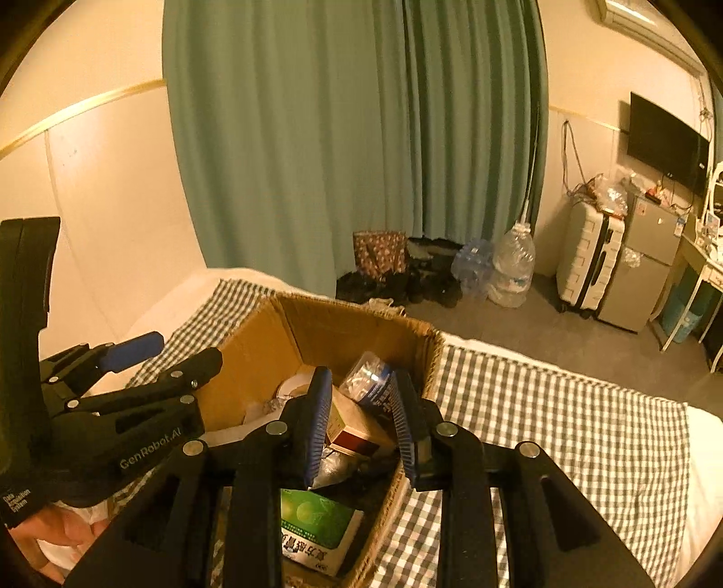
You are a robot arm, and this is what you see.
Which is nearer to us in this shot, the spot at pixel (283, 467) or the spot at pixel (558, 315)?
The spot at pixel (283, 467)
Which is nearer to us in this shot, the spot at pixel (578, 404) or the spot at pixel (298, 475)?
The spot at pixel (298, 475)
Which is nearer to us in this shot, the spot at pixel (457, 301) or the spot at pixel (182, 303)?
The spot at pixel (182, 303)
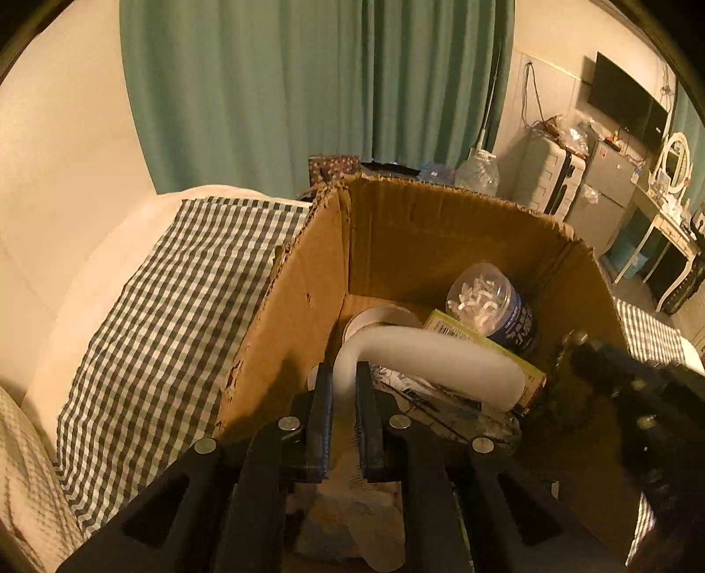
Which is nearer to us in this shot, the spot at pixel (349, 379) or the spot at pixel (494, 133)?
The spot at pixel (349, 379)
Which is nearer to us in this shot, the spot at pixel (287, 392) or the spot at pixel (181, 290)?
The spot at pixel (287, 392)
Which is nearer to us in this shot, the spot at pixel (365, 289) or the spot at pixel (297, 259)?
The spot at pixel (297, 259)
